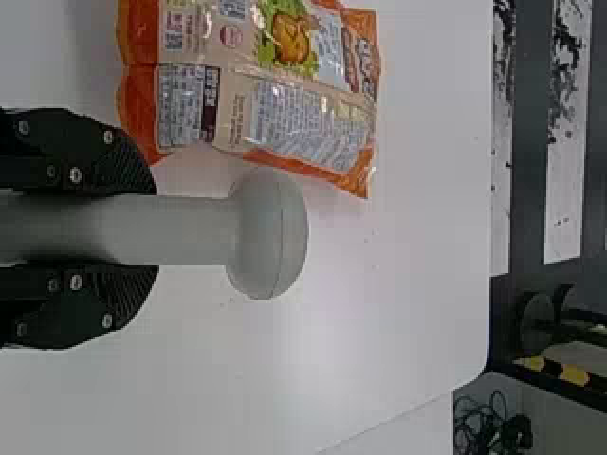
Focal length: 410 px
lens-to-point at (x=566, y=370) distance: 198cm.
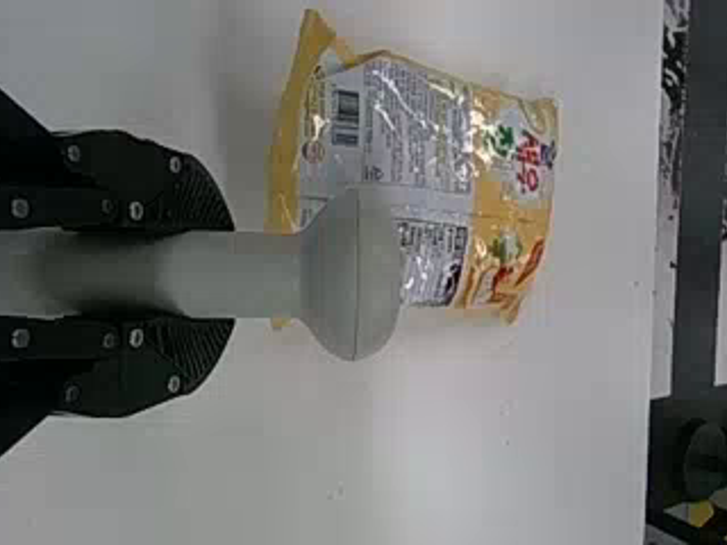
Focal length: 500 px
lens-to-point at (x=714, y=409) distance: 200cm.
